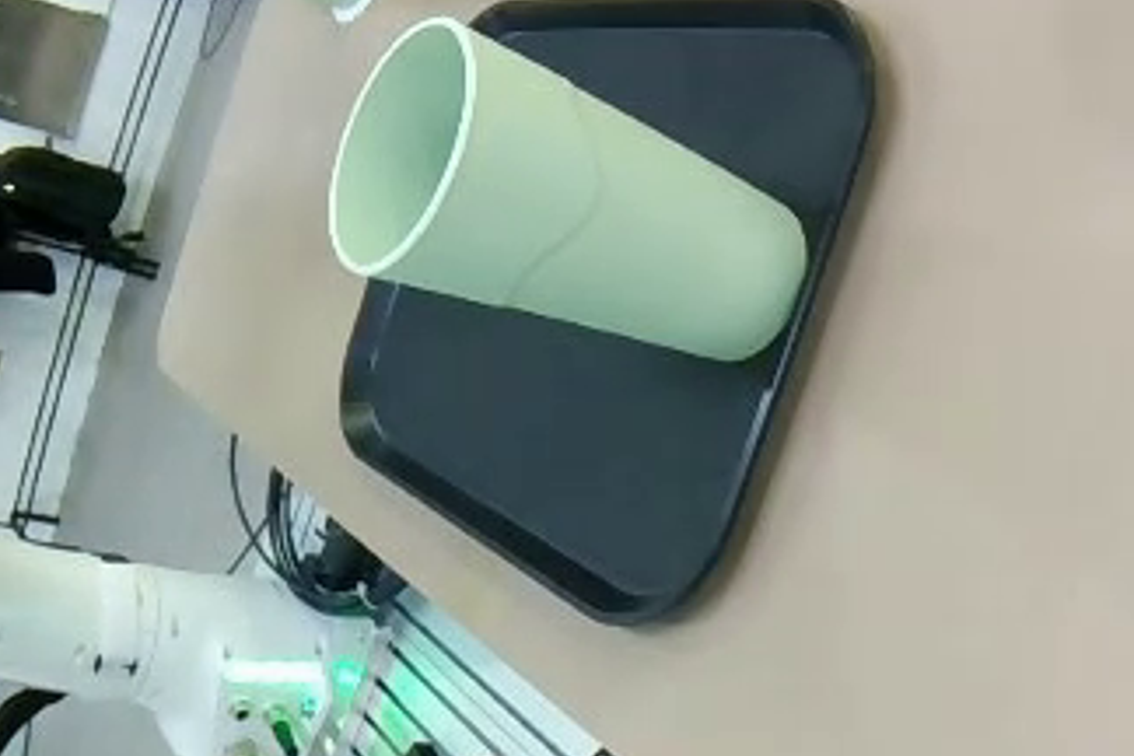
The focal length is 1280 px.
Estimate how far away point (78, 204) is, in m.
3.033
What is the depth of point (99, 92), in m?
3.118
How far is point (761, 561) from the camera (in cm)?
44.6
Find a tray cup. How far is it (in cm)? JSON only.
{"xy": [561, 201], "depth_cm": 36.8}
